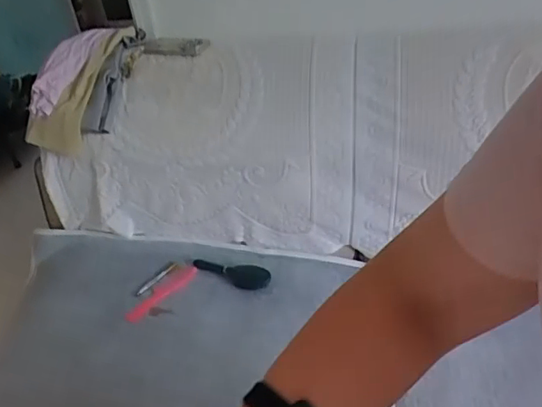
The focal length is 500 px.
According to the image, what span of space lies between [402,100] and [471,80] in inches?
6.20

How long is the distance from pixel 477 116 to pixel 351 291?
893 mm

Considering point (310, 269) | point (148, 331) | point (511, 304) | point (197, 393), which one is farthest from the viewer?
point (310, 269)

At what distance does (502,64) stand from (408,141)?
27.8 centimetres

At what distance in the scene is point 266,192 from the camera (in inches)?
48.09

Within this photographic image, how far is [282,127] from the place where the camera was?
122.7cm

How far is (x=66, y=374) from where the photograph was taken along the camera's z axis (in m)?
1.040

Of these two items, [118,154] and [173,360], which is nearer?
[173,360]

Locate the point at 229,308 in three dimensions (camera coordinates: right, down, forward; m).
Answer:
(-0.101, 0.252, 1.217)

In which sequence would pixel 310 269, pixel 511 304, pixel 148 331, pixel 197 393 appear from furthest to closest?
pixel 310 269
pixel 148 331
pixel 197 393
pixel 511 304

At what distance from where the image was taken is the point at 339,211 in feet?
4.150

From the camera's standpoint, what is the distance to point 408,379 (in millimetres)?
379

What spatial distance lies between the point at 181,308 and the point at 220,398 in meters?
0.271

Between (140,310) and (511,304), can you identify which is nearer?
(511,304)

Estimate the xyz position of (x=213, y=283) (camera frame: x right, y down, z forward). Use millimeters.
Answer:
(-147, 206, 1296)

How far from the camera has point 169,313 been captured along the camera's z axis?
4.075 ft

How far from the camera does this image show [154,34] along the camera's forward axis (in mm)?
1381

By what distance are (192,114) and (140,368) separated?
0.612 metres

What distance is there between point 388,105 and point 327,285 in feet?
1.536

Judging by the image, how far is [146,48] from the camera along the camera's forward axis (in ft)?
4.214

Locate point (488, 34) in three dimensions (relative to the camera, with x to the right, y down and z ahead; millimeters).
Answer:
(485, -377, 1124)

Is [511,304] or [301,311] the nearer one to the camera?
[511,304]

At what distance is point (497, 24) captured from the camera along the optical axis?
112.2 cm
